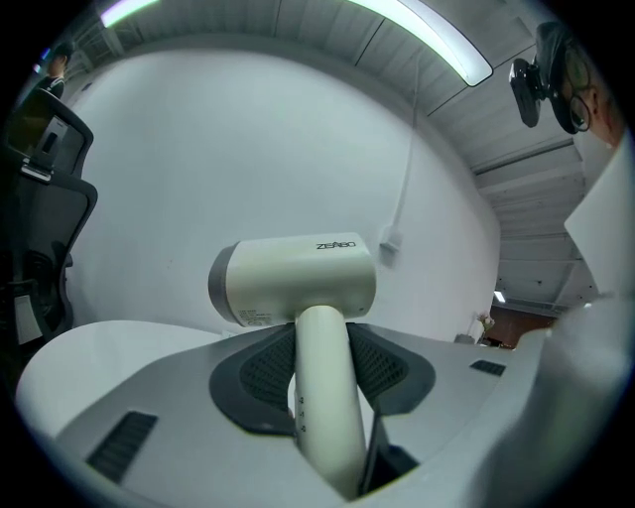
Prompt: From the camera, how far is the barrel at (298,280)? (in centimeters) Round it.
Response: 9 centimeters

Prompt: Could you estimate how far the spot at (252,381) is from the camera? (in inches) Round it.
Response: 2 inches

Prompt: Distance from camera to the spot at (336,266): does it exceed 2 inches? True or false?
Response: True

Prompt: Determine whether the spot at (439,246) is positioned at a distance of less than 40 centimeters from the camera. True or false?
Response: False

